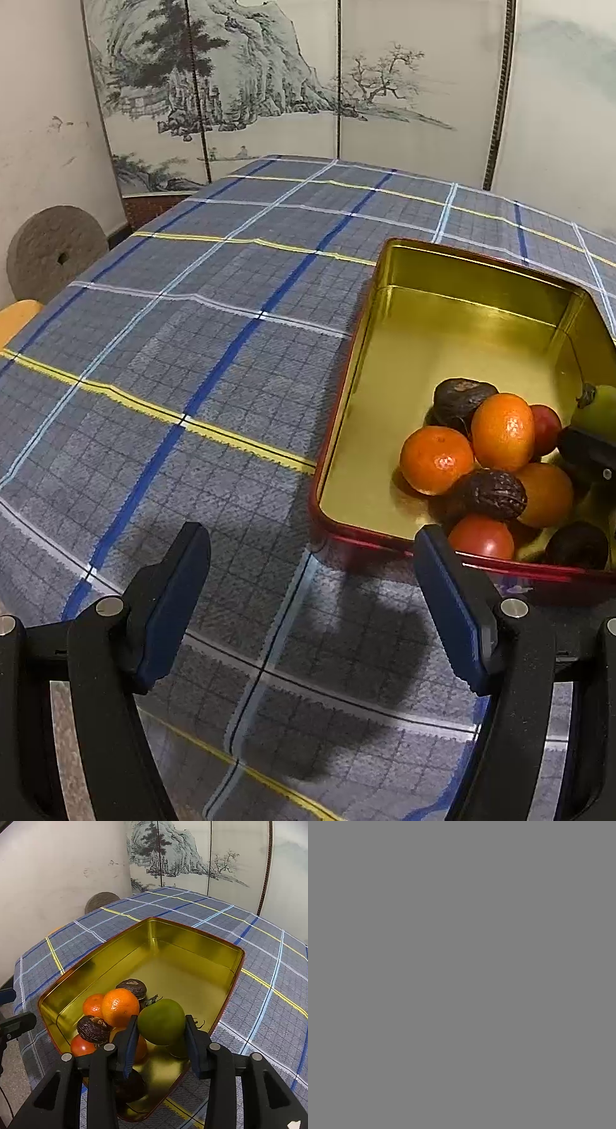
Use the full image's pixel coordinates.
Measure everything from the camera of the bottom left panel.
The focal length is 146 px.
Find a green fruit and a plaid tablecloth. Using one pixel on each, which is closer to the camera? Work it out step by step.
Green fruit: pixel (161, 1021), depth ≈ 9.7 cm
Plaid tablecloth: pixel (279, 991), depth ≈ 18.7 cm
Depths: 9.7 < 18.7
Closer to the camera: green fruit
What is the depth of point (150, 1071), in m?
0.132
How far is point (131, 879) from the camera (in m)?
1.412
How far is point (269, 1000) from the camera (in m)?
0.179
